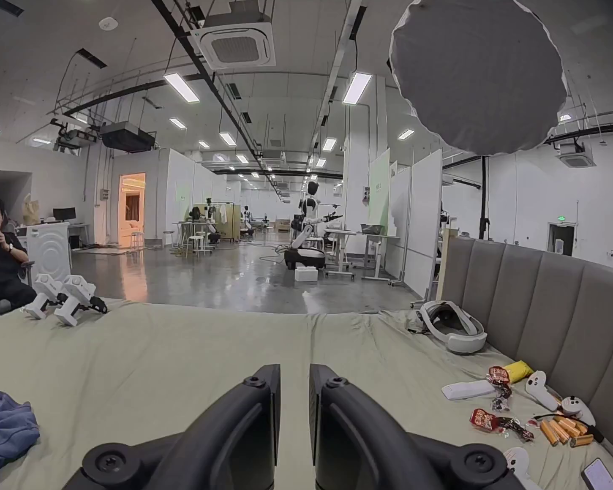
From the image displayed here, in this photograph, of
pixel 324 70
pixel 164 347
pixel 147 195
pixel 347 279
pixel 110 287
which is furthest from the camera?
pixel 147 195

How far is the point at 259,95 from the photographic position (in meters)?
6.095

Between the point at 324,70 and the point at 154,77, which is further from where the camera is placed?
the point at 324,70

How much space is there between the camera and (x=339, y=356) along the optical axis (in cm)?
62.0

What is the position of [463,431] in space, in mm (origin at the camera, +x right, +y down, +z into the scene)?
(317, 352, 307)

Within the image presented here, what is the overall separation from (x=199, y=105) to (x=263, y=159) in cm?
266.3

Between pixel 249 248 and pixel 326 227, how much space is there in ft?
9.136

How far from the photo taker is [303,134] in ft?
24.491

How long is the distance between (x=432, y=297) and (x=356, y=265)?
2356mm

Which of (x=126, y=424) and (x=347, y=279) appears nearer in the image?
(x=126, y=424)

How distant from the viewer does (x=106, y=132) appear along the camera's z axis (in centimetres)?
448.0

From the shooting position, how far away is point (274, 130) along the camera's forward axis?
7.424 m

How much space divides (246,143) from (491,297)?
779.1 cm

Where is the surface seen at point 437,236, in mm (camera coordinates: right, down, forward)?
(1453, -122, 2427)

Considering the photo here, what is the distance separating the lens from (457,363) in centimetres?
55.6

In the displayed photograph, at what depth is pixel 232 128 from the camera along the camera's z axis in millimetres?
6861

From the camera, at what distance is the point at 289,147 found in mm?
7785

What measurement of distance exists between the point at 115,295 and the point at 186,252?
9.448ft

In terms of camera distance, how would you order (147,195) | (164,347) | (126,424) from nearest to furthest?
(126,424)
(164,347)
(147,195)

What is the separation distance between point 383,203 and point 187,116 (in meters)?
6.337

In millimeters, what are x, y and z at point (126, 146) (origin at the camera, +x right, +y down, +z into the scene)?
(-5139, -3044, 5381)

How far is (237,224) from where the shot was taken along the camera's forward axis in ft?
22.396

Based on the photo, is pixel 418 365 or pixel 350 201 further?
pixel 350 201
